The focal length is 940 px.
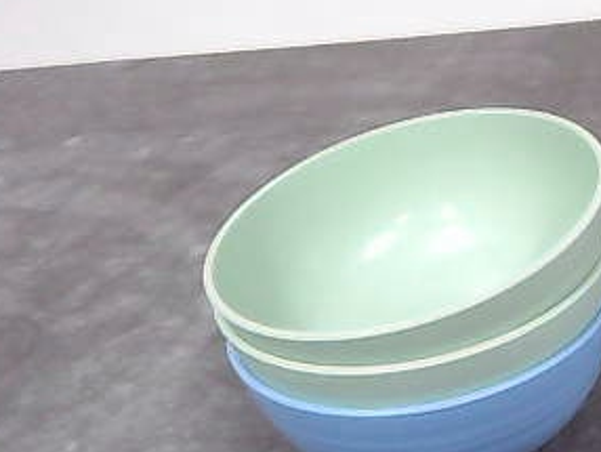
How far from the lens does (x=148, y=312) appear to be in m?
0.479

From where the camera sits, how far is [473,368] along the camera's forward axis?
0.260 m

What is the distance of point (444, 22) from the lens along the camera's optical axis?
0.788 meters

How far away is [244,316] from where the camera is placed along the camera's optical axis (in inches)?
12.23

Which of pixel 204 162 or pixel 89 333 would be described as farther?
pixel 204 162

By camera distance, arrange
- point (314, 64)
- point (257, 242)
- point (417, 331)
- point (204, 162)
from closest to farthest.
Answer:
point (417, 331)
point (257, 242)
point (204, 162)
point (314, 64)

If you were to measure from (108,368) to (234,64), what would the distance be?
0.450 m

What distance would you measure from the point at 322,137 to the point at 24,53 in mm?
437

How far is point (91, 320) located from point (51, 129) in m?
0.337

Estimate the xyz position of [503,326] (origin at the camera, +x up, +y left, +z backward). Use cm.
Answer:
(-2.8, -5.6, -25.8)

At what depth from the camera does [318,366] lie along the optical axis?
0.268 meters

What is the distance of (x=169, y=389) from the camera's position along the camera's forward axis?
412 mm

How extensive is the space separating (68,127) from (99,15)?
0.581 feet

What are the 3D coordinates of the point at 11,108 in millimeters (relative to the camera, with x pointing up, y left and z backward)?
(96, 238, -864)

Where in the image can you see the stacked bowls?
(423, 310)

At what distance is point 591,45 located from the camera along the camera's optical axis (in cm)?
68.0

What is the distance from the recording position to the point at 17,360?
1.532ft

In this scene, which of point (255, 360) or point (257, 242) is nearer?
point (255, 360)
